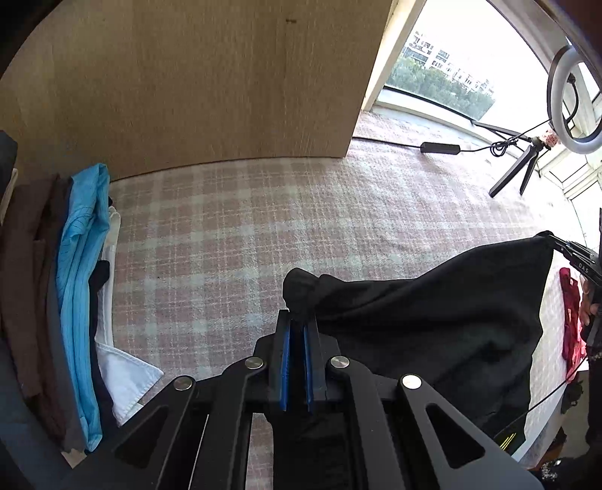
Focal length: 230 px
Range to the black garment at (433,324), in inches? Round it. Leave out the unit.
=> 7
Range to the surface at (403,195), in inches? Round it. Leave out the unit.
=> 10
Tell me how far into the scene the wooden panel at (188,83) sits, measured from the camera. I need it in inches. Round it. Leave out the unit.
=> 6
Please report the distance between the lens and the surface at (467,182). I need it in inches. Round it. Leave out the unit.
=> 12
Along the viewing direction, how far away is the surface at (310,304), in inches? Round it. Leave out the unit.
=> 7
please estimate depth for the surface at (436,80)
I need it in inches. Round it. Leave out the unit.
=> 11
